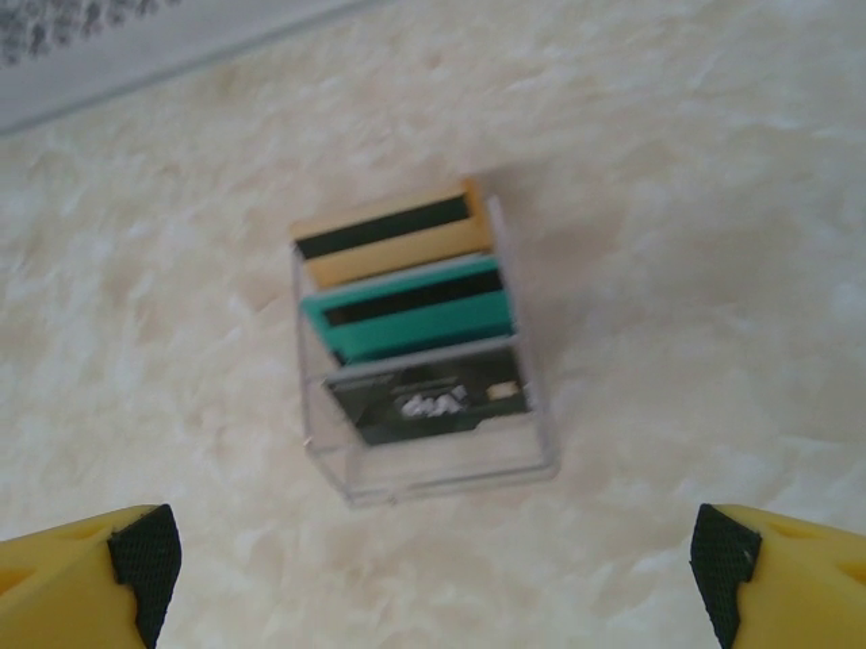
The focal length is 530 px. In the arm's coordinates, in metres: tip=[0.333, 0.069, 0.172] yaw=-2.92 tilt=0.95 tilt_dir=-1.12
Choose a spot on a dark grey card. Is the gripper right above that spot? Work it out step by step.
Dark grey card: pixel (433, 395)
Going straight down, the gripper lands at: (547, 569)
Error right in the image: about -0.039 m
Error up in the image: about 0.071 m
Image right, in the arm's axes = (cos(yaw), sin(yaw)) = (cos(-2.92), sin(-2.92)) = (-0.976, -0.220)
Image up, in the arm's axes = (-sin(yaw), cos(yaw)) = (0.220, -0.976)
Move = error right * image right + error up * image up = -0.039 * (-0.976, -0.220) + 0.071 * (0.220, -0.976) = (0.054, -0.061) m
Target = tip + move = (0.333, 0.069) + (0.054, -0.061) = (0.387, 0.008) m
Length of the move = sqrt(0.054^2 + (-0.061)^2) = 0.081 m
Lined up (within 0.02 m)? 0.081 >= 0.02, so no
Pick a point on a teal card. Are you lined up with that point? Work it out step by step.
Teal card: pixel (413, 308)
Going straight down, the gripper lands at: (547, 569)
Error right in the image: about -0.043 m
Error up in the image: about 0.107 m
Image right, in the arm's axes = (cos(yaw), sin(yaw)) = (cos(-2.92), sin(-2.92)) = (-0.976, -0.220)
Image up, in the arm's axes = (-sin(yaw), cos(yaw)) = (0.220, -0.976)
Move = error right * image right + error up * image up = -0.043 * (-0.976, -0.220) + 0.107 * (0.220, -0.976) = (0.066, -0.095) m
Target = tip + move = (0.333, 0.069) + (0.066, -0.095) = (0.399, -0.026) m
Length of the move = sqrt(0.066^2 + (-0.095)^2) = 0.116 m
Lined up (within 0.02 m)? 0.116 >= 0.02, so no
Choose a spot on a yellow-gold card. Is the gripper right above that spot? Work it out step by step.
Yellow-gold card: pixel (393, 233)
Going straight down, the gripper lands at: (547, 569)
Error right in the image: about -0.047 m
Error up in the image: about 0.140 m
Image right, in the arm's axes = (cos(yaw), sin(yaw)) = (cos(-2.92), sin(-2.92)) = (-0.976, -0.220)
Image up, in the arm's axes = (-sin(yaw), cos(yaw)) = (0.220, -0.976)
Move = error right * image right + error up * image up = -0.047 * (-0.976, -0.220) + 0.140 * (0.220, -0.976) = (0.077, -0.126) m
Target = tip + move = (0.333, 0.069) + (0.077, -0.126) = (0.410, -0.057) m
Length of the move = sqrt(0.077^2 + (-0.126)^2) = 0.148 m
Lined up (within 0.02 m)? 0.148 >= 0.02, so no
